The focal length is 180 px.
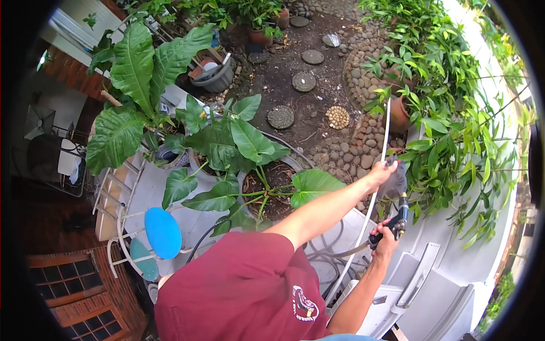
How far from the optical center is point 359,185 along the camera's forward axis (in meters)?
0.410

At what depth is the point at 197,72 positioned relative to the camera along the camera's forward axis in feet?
4.575

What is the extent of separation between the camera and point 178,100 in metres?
1.504

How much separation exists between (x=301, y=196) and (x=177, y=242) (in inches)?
31.74

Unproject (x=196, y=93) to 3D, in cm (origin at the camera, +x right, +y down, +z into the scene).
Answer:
(-85.9, -77.4, 165.1)

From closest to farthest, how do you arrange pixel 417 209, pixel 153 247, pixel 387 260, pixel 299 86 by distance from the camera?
pixel 387 260 < pixel 417 209 < pixel 153 247 < pixel 299 86

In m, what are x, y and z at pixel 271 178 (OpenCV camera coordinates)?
(-0.023, 0.086, 1.047)

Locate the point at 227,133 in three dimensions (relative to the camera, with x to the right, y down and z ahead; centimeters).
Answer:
(-27.7, -17.8, 98.1)

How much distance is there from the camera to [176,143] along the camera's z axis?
0.984m

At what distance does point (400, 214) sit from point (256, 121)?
163.0 cm

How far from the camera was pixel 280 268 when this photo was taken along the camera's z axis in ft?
0.768

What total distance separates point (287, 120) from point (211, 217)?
1116 mm

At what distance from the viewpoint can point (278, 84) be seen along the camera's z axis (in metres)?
1.740

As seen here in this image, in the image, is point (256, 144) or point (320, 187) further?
point (256, 144)

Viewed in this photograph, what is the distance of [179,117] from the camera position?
104.7 centimetres

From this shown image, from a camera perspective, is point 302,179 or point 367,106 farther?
point 367,106

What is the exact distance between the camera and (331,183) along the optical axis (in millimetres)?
676

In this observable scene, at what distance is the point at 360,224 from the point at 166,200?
1346 mm

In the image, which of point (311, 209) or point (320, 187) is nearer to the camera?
point (311, 209)

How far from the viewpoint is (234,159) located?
3.299ft

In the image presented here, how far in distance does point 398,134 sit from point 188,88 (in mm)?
2188

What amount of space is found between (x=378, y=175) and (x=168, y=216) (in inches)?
43.30

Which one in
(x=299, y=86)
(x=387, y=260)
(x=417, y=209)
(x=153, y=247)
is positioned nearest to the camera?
(x=387, y=260)
